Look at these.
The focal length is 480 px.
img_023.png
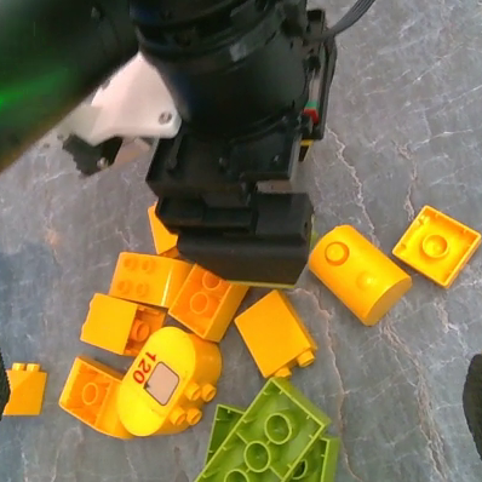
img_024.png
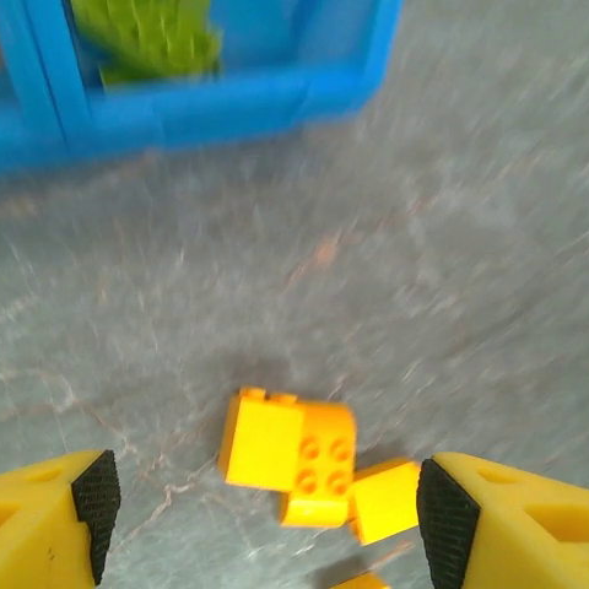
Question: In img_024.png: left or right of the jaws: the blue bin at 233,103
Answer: left

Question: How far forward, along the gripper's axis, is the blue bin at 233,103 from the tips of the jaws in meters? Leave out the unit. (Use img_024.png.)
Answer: 0.170

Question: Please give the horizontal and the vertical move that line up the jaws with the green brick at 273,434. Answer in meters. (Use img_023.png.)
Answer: right by 0.017 / down by 0.124

